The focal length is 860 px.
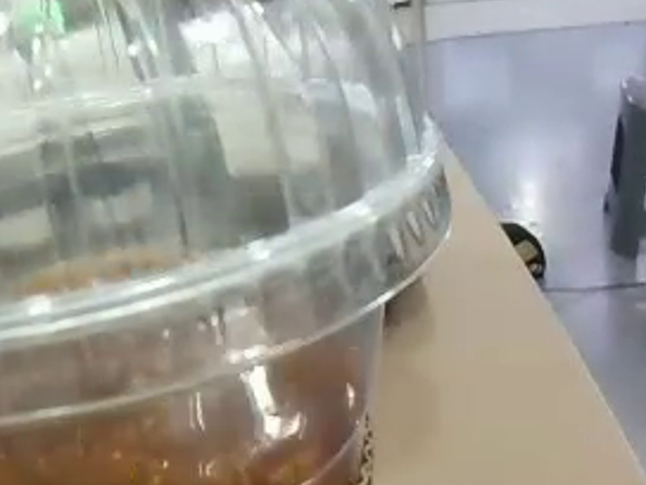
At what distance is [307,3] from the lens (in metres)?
0.094

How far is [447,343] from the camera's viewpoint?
549 mm

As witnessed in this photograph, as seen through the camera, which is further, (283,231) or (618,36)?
(618,36)

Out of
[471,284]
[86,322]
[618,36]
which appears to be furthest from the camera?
[618,36]

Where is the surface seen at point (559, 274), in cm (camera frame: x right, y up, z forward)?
(62.8, -7.9, 222.5)

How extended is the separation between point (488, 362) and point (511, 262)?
0.399 feet

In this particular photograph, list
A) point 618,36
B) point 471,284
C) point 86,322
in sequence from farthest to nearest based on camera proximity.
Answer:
point 618,36 → point 471,284 → point 86,322

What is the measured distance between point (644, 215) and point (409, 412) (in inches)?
75.47

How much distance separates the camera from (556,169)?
2.782 meters

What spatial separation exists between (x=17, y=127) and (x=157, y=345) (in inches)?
1.00

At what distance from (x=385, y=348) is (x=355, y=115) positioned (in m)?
0.464

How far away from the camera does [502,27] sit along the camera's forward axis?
14.224 feet

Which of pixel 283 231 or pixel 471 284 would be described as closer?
pixel 283 231

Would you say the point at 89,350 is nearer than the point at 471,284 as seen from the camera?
Yes

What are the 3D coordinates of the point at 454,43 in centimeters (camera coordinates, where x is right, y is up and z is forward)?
(66.6, 97.0, 415.1)

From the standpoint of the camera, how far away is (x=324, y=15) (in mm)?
95

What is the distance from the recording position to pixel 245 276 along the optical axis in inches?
3.25

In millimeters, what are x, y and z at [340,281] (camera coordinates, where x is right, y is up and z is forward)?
(2, -4, 89)

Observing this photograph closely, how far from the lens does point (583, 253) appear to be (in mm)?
2312

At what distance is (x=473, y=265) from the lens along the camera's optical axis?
62.7 cm

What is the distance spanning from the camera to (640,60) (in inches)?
144.86

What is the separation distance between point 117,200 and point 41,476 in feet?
0.100
